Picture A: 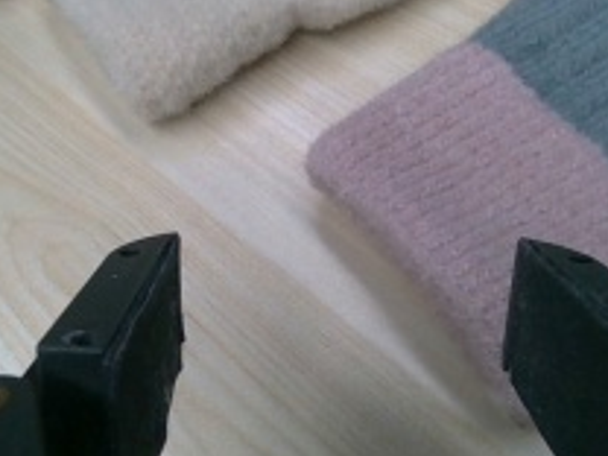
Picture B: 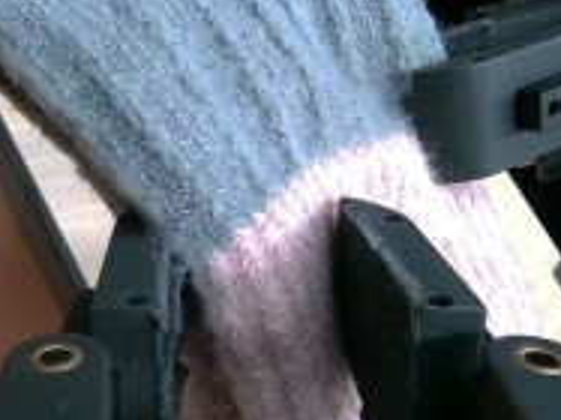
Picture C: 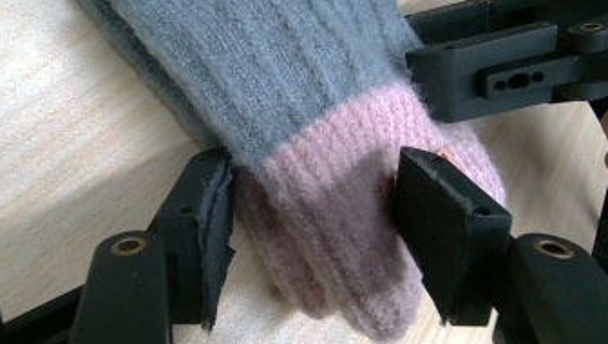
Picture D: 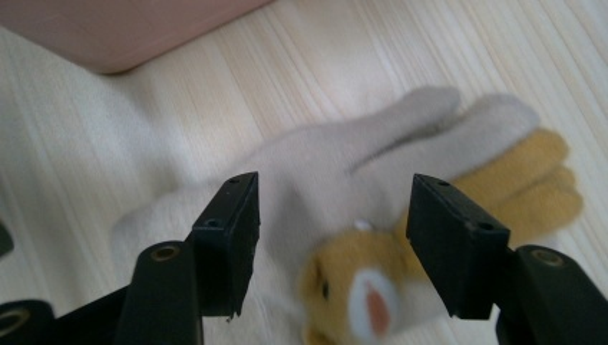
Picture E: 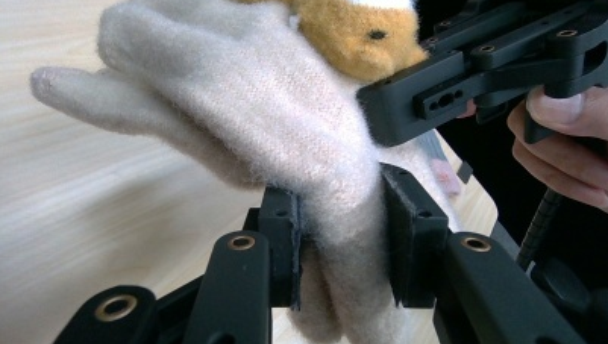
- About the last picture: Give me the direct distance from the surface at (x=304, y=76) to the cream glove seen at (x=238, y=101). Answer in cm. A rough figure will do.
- approximately 2 cm
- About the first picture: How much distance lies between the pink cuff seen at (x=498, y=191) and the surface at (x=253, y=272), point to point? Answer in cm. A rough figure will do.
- approximately 6 cm
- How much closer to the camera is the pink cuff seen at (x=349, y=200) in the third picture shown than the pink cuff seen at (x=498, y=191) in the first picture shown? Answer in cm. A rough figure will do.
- 5 cm
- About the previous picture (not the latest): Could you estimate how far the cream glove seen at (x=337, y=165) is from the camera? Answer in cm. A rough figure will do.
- approximately 15 cm
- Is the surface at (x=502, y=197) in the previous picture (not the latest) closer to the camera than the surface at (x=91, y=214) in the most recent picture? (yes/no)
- yes
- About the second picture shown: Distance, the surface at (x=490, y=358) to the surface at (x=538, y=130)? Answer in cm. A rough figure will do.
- approximately 8 cm
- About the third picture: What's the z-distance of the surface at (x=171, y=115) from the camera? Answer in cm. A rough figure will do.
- approximately 10 cm
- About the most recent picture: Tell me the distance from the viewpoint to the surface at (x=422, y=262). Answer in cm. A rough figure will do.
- approximately 7 cm
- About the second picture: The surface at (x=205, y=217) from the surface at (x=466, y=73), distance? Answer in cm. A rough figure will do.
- approximately 7 cm
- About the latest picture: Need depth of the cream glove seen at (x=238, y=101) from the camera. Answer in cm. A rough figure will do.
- approximately 8 cm
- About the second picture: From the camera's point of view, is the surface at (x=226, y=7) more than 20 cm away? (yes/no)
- no
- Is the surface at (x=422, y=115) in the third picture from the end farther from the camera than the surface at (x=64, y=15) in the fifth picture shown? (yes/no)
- no
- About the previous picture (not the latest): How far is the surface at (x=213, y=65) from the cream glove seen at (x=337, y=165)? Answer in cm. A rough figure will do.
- approximately 9 cm
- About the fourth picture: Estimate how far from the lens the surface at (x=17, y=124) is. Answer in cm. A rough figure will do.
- approximately 16 cm
